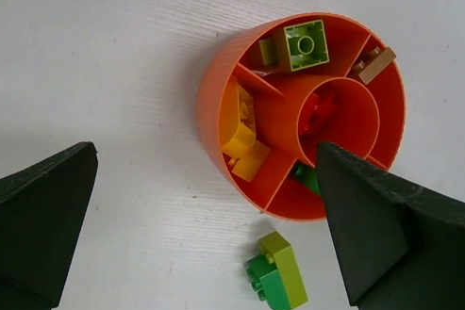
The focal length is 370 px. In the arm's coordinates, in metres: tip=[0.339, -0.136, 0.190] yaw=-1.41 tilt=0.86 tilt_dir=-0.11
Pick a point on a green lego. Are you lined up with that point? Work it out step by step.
Green lego: at (266, 281)
Spot straight below the gripper: (152, 114)
Gap right in the image: about 0.098 m
Gap up in the image: about -0.154 m
Image right, in the arm's axes = (cos(yaw), sin(yaw)) = (cos(-1.41), sin(-1.41)) = (0.160, -0.987)
Image up, in the arm's axes = (-sin(yaw), cos(yaw)) = (0.987, 0.160)
Move = gap right * image right + gap up * image up = 0.098 * (0.160, -0.987) + (-0.154) * (0.987, 0.160) = (-0.136, -0.121) m
Goal = tip + move = (0.339, -0.136) + (-0.136, -0.121) = (0.203, -0.257) m
Length of the move = sqrt((-0.136)^2 + (-0.121)^2) = 0.182 m
Lined up (within 0.02 m)? 0.182 >= 0.02, so no
